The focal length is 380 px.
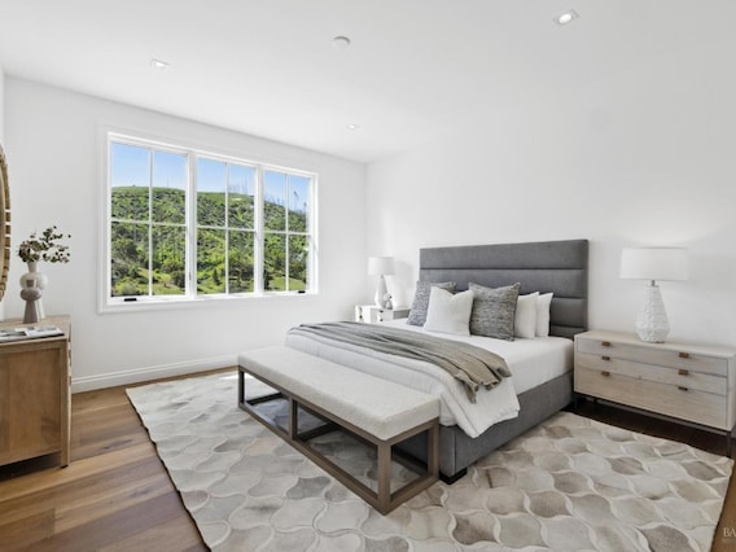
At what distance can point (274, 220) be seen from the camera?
478 cm

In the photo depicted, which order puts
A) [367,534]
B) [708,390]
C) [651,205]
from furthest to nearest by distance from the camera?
1. [651,205]
2. [708,390]
3. [367,534]

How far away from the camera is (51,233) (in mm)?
3111

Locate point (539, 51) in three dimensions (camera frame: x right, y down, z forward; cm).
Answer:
(123, -161, 278)

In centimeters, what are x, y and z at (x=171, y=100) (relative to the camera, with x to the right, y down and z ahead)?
(-183, -164, 347)

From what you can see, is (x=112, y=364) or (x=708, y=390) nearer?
(x=708, y=390)

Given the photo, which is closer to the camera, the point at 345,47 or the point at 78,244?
the point at 345,47

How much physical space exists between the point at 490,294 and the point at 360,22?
2.36m

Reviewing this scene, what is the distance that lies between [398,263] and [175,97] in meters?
3.12

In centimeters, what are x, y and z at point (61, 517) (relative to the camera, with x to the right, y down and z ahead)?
(-143, 113, 172)

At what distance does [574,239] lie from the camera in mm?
3508

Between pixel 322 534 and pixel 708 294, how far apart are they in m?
3.06

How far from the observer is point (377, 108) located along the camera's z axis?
3712mm

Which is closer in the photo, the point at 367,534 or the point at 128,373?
the point at 367,534

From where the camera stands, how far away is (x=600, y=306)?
11.0 ft

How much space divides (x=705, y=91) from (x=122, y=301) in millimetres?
5157

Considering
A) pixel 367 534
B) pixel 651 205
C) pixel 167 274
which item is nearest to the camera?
pixel 367 534

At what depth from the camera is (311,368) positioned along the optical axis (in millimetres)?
2582

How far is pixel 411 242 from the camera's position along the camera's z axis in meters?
4.96

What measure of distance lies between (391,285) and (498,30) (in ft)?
10.6

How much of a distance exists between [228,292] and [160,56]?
2423mm

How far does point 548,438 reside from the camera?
2598 millimetres

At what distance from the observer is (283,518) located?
68.1 inches
